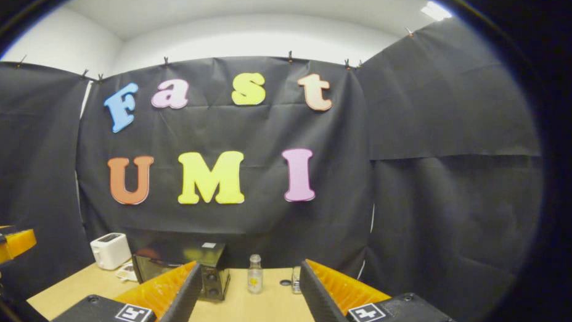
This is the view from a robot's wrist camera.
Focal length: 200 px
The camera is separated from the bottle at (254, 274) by 23.5in.
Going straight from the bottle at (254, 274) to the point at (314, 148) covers 30.6in.
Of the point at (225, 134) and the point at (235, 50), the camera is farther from the point at (235, 50).
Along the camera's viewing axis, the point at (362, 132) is 46.0in out.
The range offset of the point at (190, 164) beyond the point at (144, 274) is 19.6in.
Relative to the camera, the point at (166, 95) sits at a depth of 38.9in.
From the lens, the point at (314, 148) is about 42.8in away.
